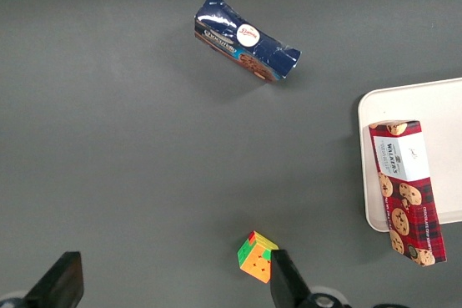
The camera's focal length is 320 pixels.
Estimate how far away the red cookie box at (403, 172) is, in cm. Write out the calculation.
Real span ≈ 24.0 cm
Endpoints: (394, 121), (421, 264)
Span in pixels = √((421 - 394)² + (264 - 121)²) = 146 px
Depth = focal length × real span / span in pixels = 320 × 24.0 / 146 = 52.6 cm
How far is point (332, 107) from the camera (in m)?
0.578
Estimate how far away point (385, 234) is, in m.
0.612
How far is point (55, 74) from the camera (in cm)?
56.5
